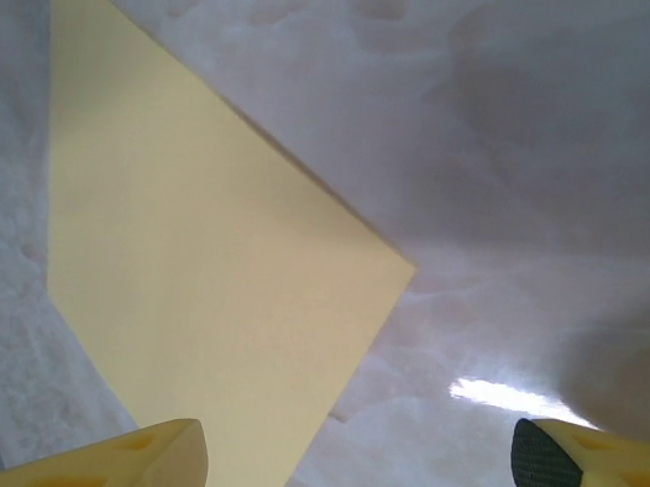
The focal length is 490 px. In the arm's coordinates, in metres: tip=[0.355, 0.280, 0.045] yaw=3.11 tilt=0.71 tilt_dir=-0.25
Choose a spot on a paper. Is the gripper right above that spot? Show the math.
Paper: pixel (226, 294)
Spot straight below the gripper: (451, 375)
Offset right in the image ≈ -0.087 m
Offset up in the image ≈ 0.000 m
Image right, in the arm's axes = (cos(yaw), sin(yaw)) = (cos(3.11), sin(3.11)) = (-1.000, 0.032)
Image up, in the arm's axes = (-sin(yaw), cos(yaw)) = (-0.032, -1.000)
Move = offset right × image right + offset up × image up = -0.087 × (-1.000, 0.032) + 0.000 × (-0.032, -1.000) = (0.087, -0.003) m
Target = tip + move = (0.355, 0.280) + (0.087, -0.003) = (0.442, 0.277) m
Length of the move = √(0.087² + (-0.003)²) = 0.087 m
Lined up (within 0.02 m)? 0.087 ≥ 0.02, so no
